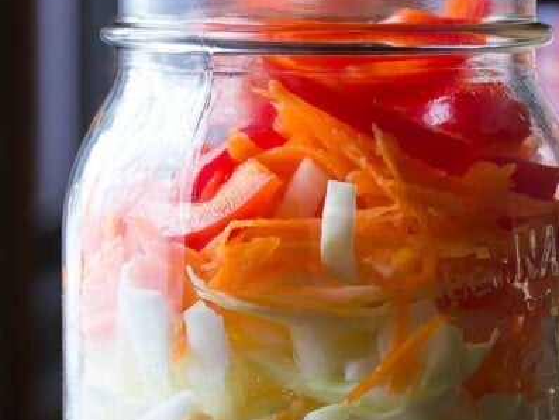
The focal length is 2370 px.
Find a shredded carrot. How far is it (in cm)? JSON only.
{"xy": [399, 361], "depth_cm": 36.6}
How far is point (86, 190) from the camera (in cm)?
40.1
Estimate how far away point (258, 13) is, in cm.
38.0
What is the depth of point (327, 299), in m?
0.365
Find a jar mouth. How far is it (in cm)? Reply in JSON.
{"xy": [333, 38], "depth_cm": 37.9}
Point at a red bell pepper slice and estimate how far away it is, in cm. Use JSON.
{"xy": [387, 123], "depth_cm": 37.6}
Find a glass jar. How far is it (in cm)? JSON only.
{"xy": [324, 272], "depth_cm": 36.6}
